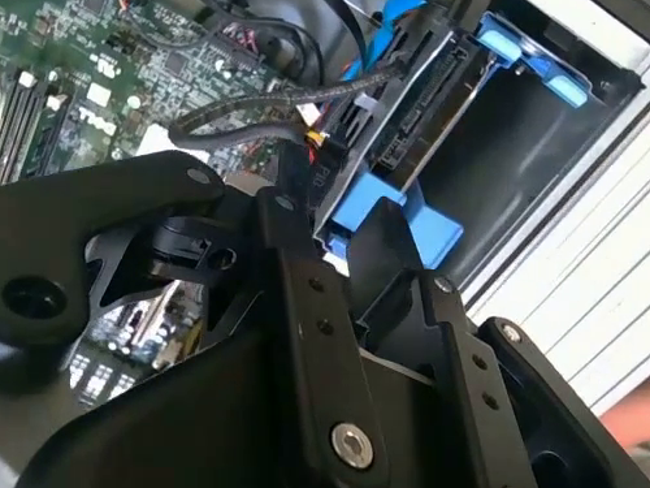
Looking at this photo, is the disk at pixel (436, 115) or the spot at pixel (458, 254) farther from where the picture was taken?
spot at pixel (458, 254)
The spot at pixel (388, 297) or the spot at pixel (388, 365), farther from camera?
spot at pixel (388, 297)
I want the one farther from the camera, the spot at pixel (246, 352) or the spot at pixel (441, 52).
spot at pixel (441, 52)
